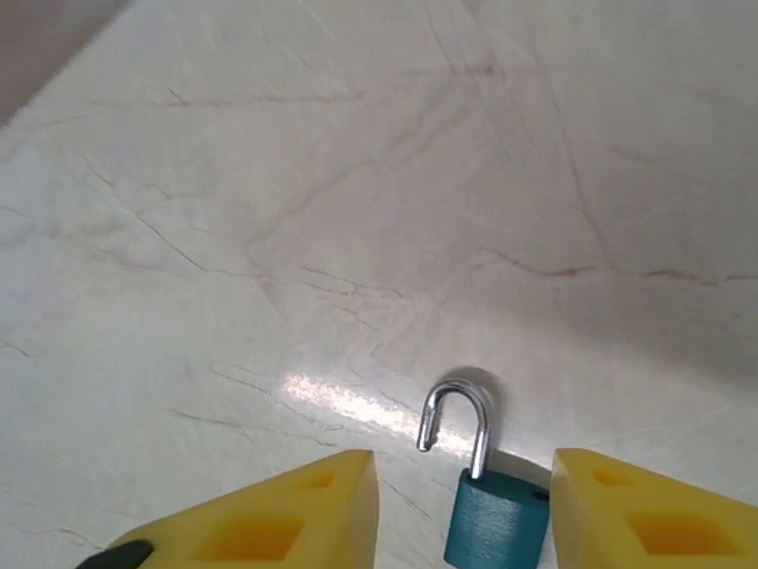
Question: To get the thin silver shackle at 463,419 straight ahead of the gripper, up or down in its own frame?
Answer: down

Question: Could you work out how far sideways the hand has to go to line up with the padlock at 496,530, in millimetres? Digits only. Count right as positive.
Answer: 9

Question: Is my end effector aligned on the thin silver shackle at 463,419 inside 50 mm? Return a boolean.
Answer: true

